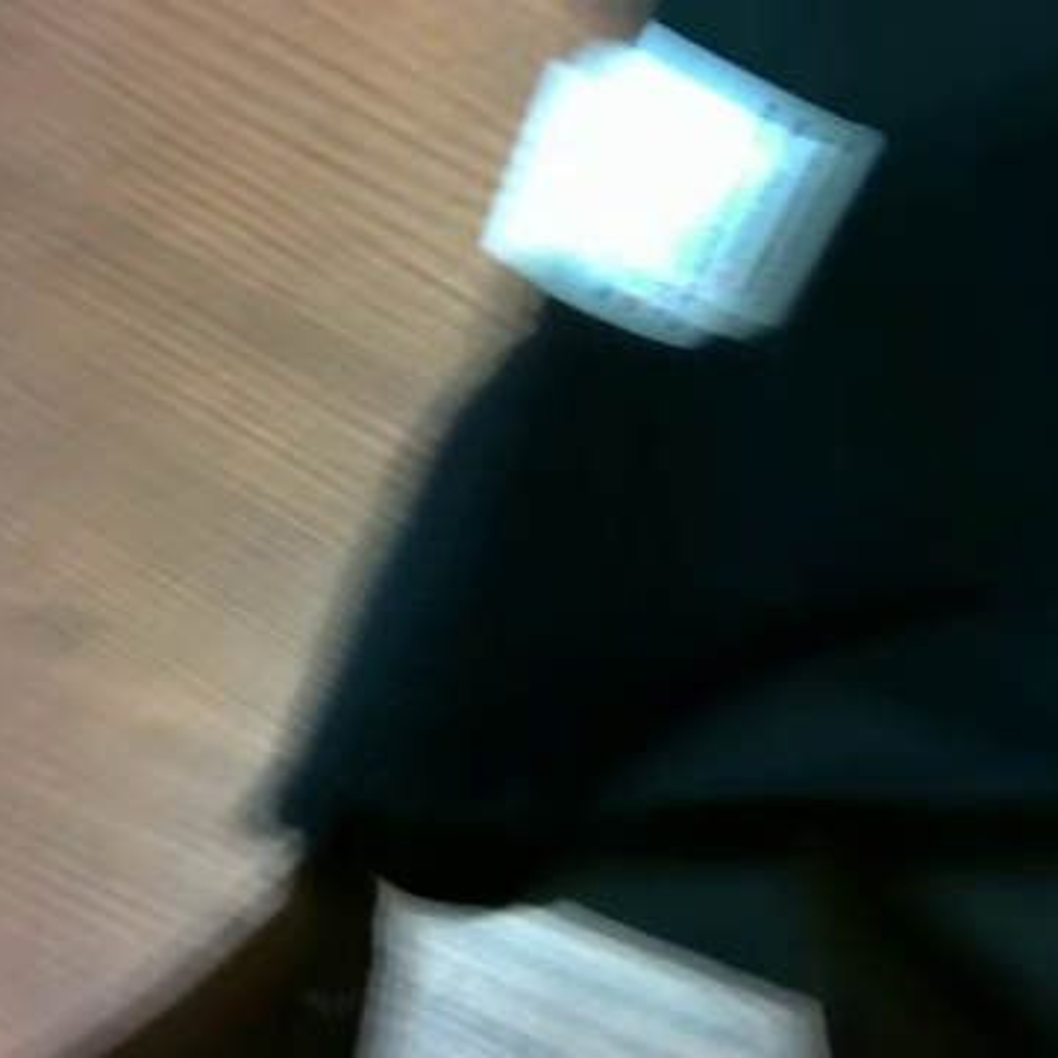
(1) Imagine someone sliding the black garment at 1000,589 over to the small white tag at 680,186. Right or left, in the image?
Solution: left
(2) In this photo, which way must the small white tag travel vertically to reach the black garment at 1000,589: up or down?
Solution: down
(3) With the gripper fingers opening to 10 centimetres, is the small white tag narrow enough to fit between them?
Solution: yes
